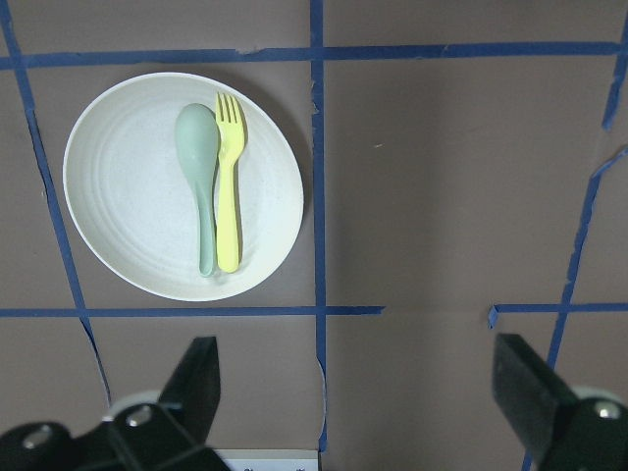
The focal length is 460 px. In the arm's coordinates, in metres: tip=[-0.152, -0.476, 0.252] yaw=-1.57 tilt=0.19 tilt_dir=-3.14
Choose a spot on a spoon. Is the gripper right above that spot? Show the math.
Spoon: pixel (200, 176)
Going straight down, the gripper lands at: (340, 164)
Error right in the picture: about -0.117 m
Error up in the picture: about -0.002 m
Picture right, in the arm's axes = (cos(yaw), sin(yaw)) = (cos(-1.57), sin(-1.57)) = (0.001, -1.000)
Picture up, in the arm's axes = (-sin(yaw), cos(yaw)) = (1.000, 0.001)
Move = error right * picture right + error up * picture up = -0.117 * (0.001, -1.000) + (-0.002) * (1.000, 0.001) = (-0.002, 0.117) m
Target = tip + move = (-0.152, -0.476) + (-0.002, 0.117) = (-0.154, -0.359) m
Length of the move = sqrt((-0.002)^2 + 0.117^2) = 0.117 m
Lined up (within 0.02 m)? 0.117 >= 0.02, so no
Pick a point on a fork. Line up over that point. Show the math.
Fork: pixel (229, 196)
Going straight down, the gripper lands at: (340, 164)
Error right in the picture: about -0.097 m
Error up in the picture: about -0.022 m
Picture right, in the arm's axes = (cos(yaw), sin(yaw)) = (cos(-1.57), sin(-1.57)) = (0.001, -1.000)
Picture up, in the arm's axes = (-sin(yaw), cos(yaw)) = (1.000, 0.001)
Move = error right * picture right + error up * picture up = -0.097 * (0.001, -1.000) + (-0.022) * (1.000, 0.001) = (-0.022, 0.097) m
Target = tip + move = (-0.152, -0.476) + (-0.022, 0.097) = (-0.174, -0.379) m
Length of the move = sqrt((-0.022)^2 + 0.097^2) = 0.099 m
Lined up to begin with (within 0.02 m)? 0.099 >= 0.02, so no
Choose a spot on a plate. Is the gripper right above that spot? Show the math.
Plate: pixel (128, 206)
Going straight down, the gripper lands at: (340, 164)
Error right in the picture: about -0.189 m
Error up in the picture: about -0.032 m
Picture right, in the arm's axes = (cos(yaw), sin(yaw)) = (cos(-1.57), sin(-1.57)) = (0.001, -1.000)
Picture up, in the arm's axes = (-sin(yaw), cos(yaw)) = (1.000, 0.001)
Move = error right * picture right + error up * picture up = -0.189 * (0.001, -1.000) + (-0.032) * (1.000, 0.001) = (-0.032, 0.189) m
Target = tip + move = (-0.152, -0.476) + (-0.032, 0.189) = (-0.184, -0.287) m
Length of the move = sqrt((-0.032)^2 + 0.189^2) = 0.192 m
Lined up (within 0.02 m)? 0.192 >= 0.02, so no
